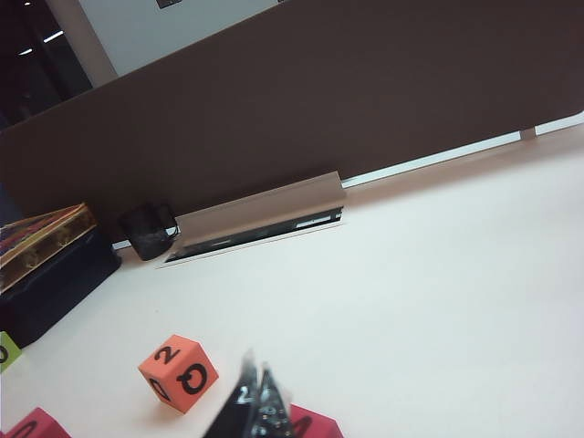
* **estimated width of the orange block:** 0.070 m.
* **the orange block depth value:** 0.427 m.
